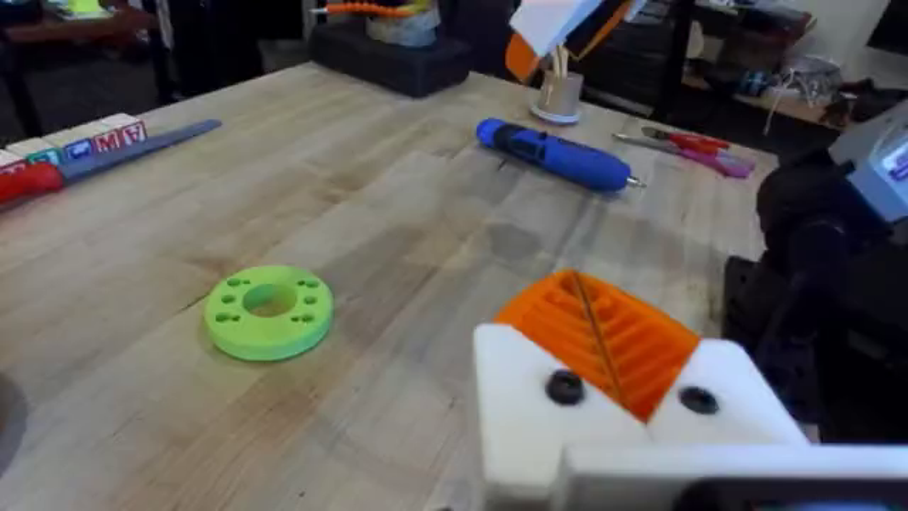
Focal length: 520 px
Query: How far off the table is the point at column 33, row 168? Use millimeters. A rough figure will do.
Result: 24
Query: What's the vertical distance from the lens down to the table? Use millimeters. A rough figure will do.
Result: 283
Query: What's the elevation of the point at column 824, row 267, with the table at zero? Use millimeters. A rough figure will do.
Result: 107
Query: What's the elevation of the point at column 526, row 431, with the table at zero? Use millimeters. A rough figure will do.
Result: 216
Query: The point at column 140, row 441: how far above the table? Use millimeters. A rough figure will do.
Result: 0
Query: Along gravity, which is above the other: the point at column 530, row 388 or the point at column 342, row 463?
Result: point at column 530, row 388
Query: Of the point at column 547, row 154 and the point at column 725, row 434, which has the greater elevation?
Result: point at column 725, row 434
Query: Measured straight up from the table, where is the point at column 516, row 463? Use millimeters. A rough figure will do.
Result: 217
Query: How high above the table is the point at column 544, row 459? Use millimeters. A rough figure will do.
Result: 218
